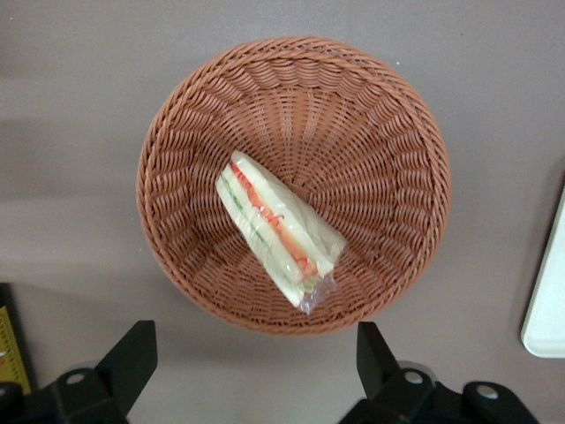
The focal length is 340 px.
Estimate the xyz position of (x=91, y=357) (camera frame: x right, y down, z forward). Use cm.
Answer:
(-26.0, 18.9, 45.7)

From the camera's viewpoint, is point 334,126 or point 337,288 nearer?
point 334,126

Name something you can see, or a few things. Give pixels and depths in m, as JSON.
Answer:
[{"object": "reddish-brown woven basket", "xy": [176, 132], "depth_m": 0.313}, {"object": "cream tray", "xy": [546, 308], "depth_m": 0.418}, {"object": "sandwich", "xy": [277, 229], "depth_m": 0.285}]

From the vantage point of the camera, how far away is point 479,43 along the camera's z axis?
0.319 meters

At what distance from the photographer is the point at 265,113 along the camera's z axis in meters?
0.330

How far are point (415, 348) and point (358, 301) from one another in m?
0.145

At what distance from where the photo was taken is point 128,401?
4.84 inches

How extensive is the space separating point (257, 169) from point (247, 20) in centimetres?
13.9

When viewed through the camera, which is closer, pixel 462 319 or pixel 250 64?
pixel 250 64

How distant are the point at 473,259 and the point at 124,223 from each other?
0.405 meters

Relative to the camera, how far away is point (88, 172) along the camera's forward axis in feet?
1.206

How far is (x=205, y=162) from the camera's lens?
349 millimetres

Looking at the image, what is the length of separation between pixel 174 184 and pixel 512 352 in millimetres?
470

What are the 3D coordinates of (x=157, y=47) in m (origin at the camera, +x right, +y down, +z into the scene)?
(-0.121, -0.161, 0.324)

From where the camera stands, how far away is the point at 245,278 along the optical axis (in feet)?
1.296

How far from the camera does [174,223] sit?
352 mm

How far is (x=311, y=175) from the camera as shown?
1.134 ft

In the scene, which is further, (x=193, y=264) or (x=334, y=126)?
(x=193, y=264)
